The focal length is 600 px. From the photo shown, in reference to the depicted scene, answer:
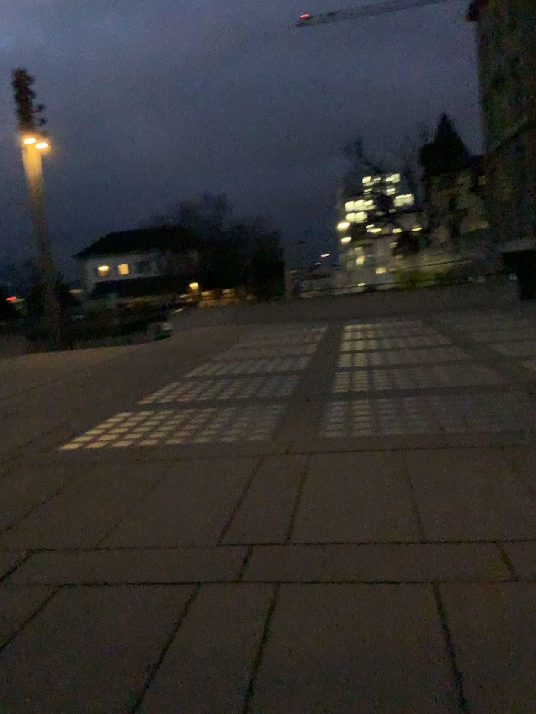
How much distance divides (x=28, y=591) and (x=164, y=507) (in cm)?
112

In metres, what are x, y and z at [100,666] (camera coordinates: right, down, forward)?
(-0.66, 1.26, 2.35)

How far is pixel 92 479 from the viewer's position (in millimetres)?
4691

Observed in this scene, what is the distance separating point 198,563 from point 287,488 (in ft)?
3.73

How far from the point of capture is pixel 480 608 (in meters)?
2.53

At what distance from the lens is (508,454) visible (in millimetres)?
4434

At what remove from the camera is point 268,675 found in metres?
2.22

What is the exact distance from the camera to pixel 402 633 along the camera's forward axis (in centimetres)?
241

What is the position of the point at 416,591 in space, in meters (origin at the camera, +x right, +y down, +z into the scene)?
(0.68, 1.10, 2.70)

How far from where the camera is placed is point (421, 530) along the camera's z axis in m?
3.32

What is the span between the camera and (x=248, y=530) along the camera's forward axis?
352 centimetres

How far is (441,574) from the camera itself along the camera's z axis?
9.28ft

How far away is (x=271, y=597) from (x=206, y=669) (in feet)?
1.79

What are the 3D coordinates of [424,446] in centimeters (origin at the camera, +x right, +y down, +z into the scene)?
(128, 79, 482)

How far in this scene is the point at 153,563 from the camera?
3.19 metres

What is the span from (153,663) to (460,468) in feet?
8.68
